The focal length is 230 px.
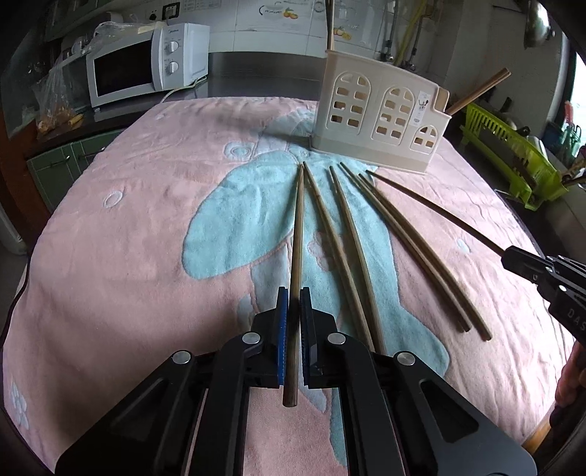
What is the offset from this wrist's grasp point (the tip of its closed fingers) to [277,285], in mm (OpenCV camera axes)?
(-12, 0, 26)

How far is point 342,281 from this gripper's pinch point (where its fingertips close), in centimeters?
5.0

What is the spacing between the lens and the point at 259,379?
0.213 feet

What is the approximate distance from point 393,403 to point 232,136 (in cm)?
33.8

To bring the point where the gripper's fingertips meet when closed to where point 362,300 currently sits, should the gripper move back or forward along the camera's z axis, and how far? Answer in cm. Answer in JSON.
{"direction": "forward", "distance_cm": 2.6}

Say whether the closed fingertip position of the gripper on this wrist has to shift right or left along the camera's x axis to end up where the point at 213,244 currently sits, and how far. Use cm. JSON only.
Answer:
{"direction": "left", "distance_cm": 6.4}

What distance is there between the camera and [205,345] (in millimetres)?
120

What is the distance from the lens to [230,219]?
0.190 meters

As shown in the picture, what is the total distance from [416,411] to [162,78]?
0.862m

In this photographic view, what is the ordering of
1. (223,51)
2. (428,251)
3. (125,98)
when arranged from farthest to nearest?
(223,51)
(125,98)
(428,251)

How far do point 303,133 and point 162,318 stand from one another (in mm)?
320

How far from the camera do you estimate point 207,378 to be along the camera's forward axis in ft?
0.206

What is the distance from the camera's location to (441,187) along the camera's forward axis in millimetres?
289

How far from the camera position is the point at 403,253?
19.3 centimetres

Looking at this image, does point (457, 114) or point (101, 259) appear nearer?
point (101, 259)

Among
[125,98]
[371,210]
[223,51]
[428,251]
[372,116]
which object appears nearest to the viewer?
[428,251]

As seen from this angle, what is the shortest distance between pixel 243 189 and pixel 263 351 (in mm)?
173

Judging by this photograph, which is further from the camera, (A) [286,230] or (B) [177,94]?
(B) [177,94]

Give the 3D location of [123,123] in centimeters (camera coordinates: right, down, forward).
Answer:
(-49.3, -32.5, 44.8)

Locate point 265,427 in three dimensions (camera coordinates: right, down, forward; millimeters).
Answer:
(-17, 107, 92)

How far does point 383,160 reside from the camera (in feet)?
0.958

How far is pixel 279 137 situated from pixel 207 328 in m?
0.279

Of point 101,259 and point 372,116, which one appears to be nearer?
point 101,259

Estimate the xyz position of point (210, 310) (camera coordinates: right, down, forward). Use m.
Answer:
(-0.056, 0.048, 0.136)

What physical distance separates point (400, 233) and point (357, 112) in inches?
6.26

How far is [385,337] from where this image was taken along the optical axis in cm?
13.9

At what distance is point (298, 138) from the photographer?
1.044 ft
